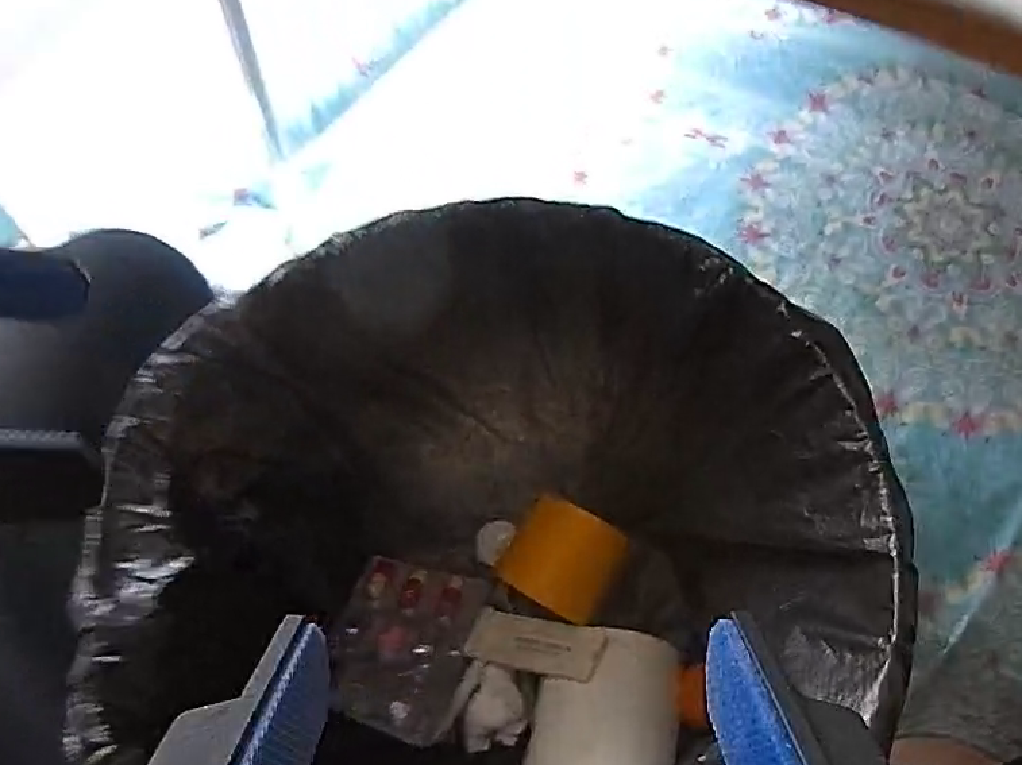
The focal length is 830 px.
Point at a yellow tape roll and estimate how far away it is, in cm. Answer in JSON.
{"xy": [569, 561], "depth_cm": 32.3}
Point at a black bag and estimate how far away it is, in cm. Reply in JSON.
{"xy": [508, 312], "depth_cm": 27.4}
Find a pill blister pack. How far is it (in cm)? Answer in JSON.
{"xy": [400, 636], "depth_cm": 34.1}
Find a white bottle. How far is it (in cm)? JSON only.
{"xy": [596, 757], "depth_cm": 28.7}
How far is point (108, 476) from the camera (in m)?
0.232
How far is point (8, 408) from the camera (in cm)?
28.7
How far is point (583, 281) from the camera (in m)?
0.255
